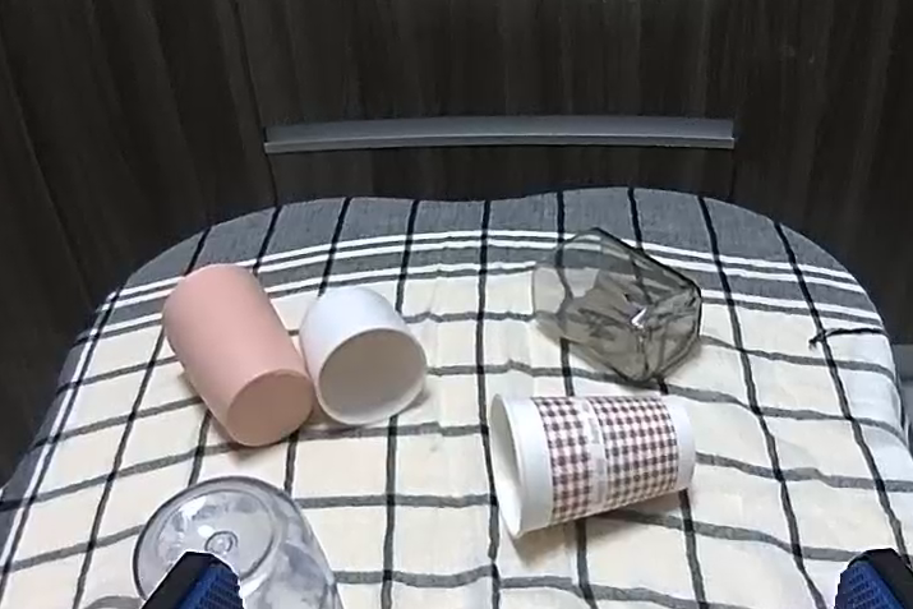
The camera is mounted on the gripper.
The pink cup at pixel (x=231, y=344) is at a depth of 44 cm.
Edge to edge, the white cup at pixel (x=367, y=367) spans 6 cm.
